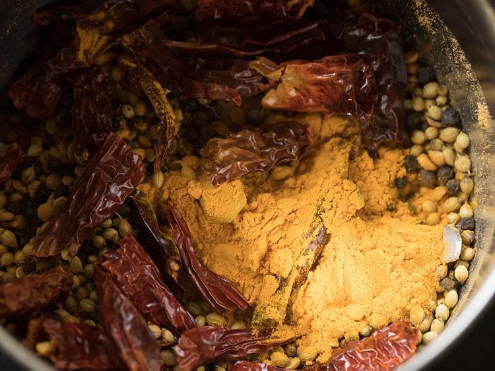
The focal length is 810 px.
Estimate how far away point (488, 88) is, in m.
0.205
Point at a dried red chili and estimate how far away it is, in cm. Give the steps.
Location: (362, 352)
Edge pixels: (230, 370), (417, 342)
Size in pixels = √((417 − 230)² + (370 − 342)²) = 189 px
Actual size ≈ 4.7 cm
Depth = focal length × actual size ÷ size in pixels = 810 × 4.7 ÷ 189 = 20.1 cm
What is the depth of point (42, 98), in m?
0.211
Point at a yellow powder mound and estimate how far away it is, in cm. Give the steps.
Location: (353, 247)
Edge pixels: (155, 195), (434, 269)
Size in pixels = √((434 − 155)² + (269 − 195)²) = 289 px
Actual size ≈ 7.5 cm
Depth = focal length × actual size ÷ size in pixels = 810 × 7.5 ÷ 289 = 21.0 cm
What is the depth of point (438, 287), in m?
0.209
